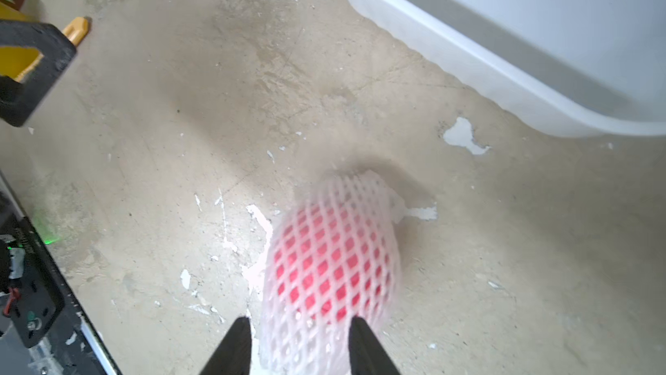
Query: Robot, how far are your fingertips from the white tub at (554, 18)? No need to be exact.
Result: It measures 25 cm.
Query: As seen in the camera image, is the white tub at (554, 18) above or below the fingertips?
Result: In the camera image, the white tub at (554, 18) is above the fingertips.
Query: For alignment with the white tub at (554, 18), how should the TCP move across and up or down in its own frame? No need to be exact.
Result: Move 18 cm right and 9 cm up.
